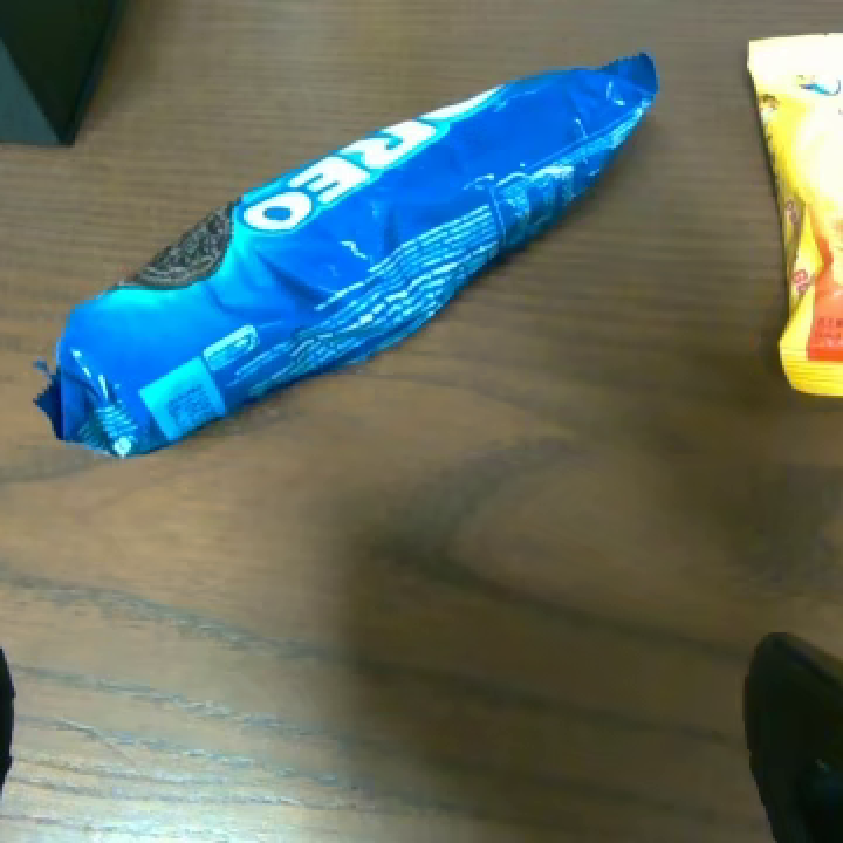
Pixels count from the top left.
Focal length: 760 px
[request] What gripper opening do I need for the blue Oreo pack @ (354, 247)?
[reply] Approx. 5.3 centimetres.
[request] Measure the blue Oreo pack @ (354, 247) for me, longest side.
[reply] Approx. 17.2 centimetres.
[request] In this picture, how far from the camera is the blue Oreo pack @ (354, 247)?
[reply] Approx. 19.4 centimetres.
